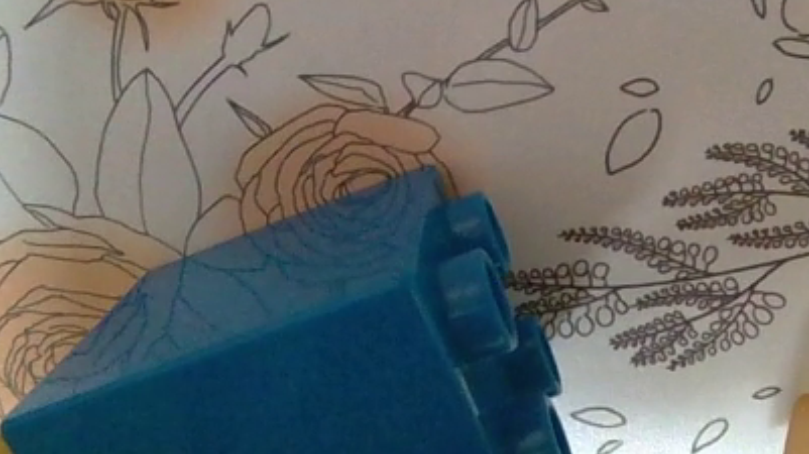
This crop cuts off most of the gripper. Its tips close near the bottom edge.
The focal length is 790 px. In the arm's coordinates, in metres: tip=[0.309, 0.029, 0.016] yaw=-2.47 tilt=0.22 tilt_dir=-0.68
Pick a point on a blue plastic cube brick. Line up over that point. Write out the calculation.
Blue plastic cube brick: pixel (305, 430)
Spot straight below the gripper: (475, 438)
Gap right in the picture ≈ -0.013 m
Gap up in the picture ≈ 0.017 m
Picture right, in the arm's axes = (cos(yaw), sin(yaw)) = (cos(-2.47), sin(-2.47)) = (-0.783, -0.622)
Picture up, in the arm's axes = (-sin(yaw), cos(yaw)) = (0.622, -0.783)
Move = gap right × picture right + gap up × picture up = -0.013 × (-0.783, -0.622) + 0.017 × (0.622, -0.783) = (0.021, -0.005) m
Target = tip + move = (0.309, 0.029) + (0.021, -0.005) = (0.330, 0.024) m
Distance to move = √(0.021² + (-0.005)²) = 0.022 m
Already lined up (within 0.02 m)? 0.022 ≥ 0.02, so no
